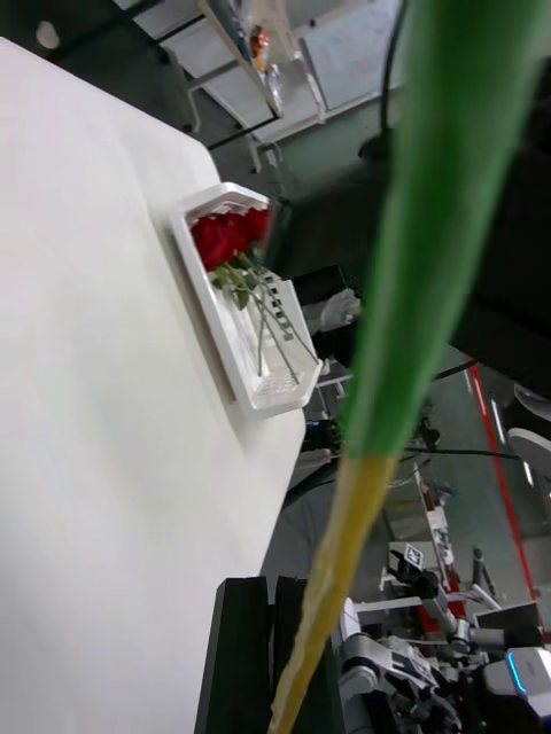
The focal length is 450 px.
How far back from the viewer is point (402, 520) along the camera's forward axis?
5.643 m

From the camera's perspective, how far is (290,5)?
9.645 feet

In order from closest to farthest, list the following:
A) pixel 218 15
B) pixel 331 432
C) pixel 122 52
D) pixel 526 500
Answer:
pixel 331 432
pixel 218 15
pixel 122 52
pixel 526 500

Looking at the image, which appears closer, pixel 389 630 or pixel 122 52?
pixel 122 52

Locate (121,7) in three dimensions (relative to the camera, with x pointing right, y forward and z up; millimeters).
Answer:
(-933, 2736, 2219)

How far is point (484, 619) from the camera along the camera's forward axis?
2.853 meters

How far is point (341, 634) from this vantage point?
128.00 inches

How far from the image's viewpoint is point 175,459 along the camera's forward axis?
1.772ft

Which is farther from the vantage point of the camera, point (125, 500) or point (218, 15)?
point (218, 15)

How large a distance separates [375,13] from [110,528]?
3.910 meters

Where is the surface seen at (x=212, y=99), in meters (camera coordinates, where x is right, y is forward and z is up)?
(-0.538, 4.003, 2.409)

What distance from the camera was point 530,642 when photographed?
1750mm

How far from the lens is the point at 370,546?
196.34 inches

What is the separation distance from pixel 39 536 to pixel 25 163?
34.9 cm

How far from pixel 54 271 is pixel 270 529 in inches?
20.83

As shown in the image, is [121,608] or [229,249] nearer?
[121,608]

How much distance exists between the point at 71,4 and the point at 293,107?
2881 mm

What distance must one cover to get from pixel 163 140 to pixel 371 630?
13.595 ft

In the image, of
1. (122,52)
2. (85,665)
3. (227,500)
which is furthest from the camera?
(122,52)

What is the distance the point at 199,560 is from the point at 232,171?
164.34 inches

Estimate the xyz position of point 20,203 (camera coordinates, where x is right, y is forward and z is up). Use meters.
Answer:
(-0.234, 0.412, 0.152)

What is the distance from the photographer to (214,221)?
0.696m

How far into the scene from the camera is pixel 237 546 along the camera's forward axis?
623 mm
